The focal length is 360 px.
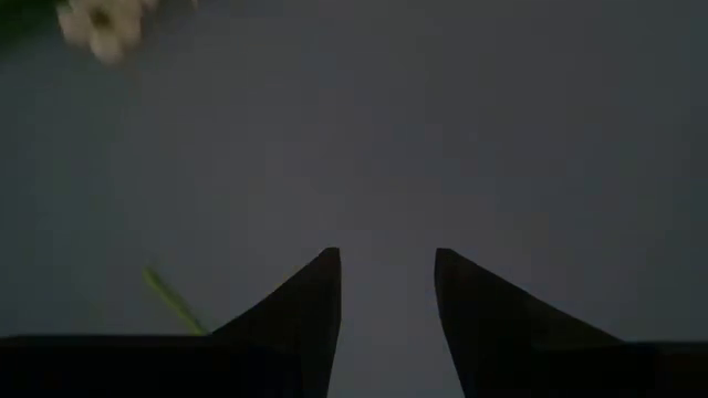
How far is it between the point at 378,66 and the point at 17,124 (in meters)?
0.233

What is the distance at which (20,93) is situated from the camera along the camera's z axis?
8.61 inches

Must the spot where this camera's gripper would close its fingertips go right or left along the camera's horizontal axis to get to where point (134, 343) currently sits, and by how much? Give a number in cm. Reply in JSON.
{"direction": "left", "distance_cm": 3.2}

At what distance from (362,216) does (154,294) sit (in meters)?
0.158

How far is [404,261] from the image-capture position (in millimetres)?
201

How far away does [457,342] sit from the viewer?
0.088m

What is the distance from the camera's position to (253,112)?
19.4cm

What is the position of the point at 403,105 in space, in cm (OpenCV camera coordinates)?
(2.3, -4.8, 17.8)

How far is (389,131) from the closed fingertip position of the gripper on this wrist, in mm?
92

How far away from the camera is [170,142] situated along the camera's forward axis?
20.9cm

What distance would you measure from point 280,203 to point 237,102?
60 millimetres

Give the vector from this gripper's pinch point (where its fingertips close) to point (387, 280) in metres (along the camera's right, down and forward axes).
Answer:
(0.007, 0.027, 0.097)

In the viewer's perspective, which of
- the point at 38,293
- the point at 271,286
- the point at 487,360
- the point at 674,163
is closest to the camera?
the point at 487,360

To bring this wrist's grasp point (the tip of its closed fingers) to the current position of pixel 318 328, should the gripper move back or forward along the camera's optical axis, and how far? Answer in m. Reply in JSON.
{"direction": "back", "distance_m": 0.039}

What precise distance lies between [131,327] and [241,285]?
101 millimetres

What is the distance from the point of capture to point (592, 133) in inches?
6.52

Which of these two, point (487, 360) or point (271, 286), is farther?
point (271, 286)

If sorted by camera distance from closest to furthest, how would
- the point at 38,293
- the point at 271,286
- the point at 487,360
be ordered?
1. the point at 487,360
2. the point at 271,286
3. the point at 38,293

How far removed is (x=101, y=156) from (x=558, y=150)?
0.260 metres

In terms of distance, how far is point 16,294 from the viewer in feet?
0.883

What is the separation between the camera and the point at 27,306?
27.1 cm

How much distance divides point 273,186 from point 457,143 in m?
0.102

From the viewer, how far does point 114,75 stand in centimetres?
20.4

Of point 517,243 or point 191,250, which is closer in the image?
point 517,243

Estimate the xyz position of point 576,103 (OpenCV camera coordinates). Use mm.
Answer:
(101, -45, 164)

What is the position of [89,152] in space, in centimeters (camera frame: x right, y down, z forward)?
(-16.7, -3.1, 22.2)
